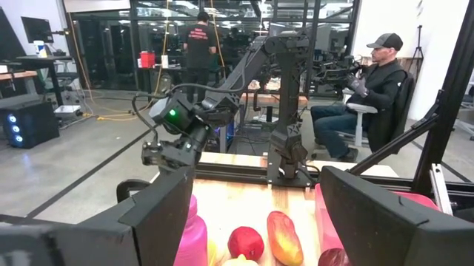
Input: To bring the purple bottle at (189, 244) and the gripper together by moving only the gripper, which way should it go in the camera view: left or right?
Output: left
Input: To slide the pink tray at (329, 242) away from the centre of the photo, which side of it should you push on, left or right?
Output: left
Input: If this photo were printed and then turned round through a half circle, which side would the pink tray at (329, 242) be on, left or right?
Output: left
